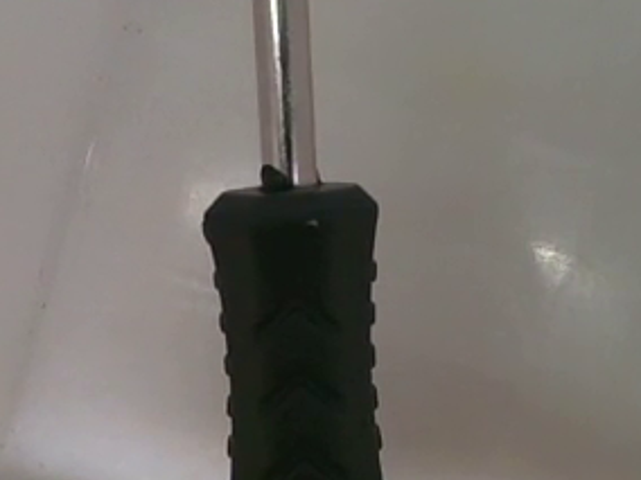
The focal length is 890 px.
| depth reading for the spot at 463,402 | 127 mm |
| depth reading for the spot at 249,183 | 128 mm |
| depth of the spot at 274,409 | 75 mm |
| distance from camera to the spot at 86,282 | 131 mm |
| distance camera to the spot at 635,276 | 123 mm |
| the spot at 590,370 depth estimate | 125 mm |
